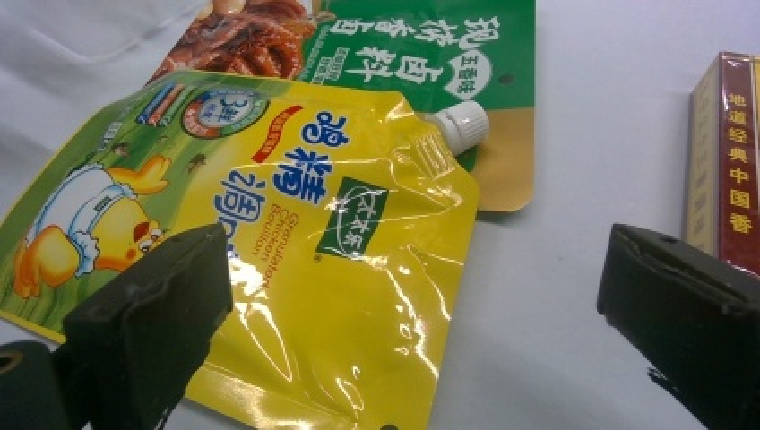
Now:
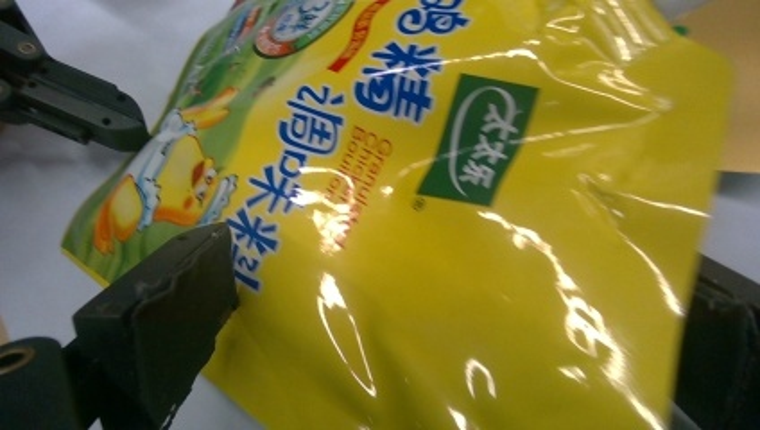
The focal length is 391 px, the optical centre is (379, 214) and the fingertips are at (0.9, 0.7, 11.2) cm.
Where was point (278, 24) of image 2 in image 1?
[204, 110]
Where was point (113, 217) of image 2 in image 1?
[39, 264]
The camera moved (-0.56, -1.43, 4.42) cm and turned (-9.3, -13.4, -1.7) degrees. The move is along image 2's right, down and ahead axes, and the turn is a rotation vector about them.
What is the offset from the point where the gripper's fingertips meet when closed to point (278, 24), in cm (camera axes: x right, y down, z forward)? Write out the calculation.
Same point in image 1: (204, 110)
Lens distortion: small, but there's too little parallax to triangulate reliably
Depth ≈ 12.9 cm
Right of the camera = (x - centre x) · depth / focal length = (278 - 379) · 12.9 / 391 = -3.3 cm
Down from the camera = (y - centre y) · depth / focal length = (24 - 214) · 12.9 / 391 = -6.3 cm
From the fingertips = (right, down, depth) - fingertips = (-3.3, -6.3, 12.9) - (0.9, 0.7, 11.2) = (-4.2, -7.0, 1.7) cm
If I closed now, would that point be between the fingertips? no
